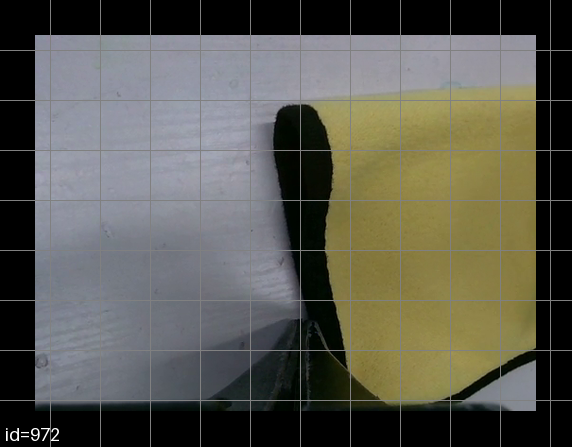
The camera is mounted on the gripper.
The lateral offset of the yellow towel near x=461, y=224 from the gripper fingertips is 0.07 meters right.
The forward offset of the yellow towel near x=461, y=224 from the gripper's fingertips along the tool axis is 0.05 meters.
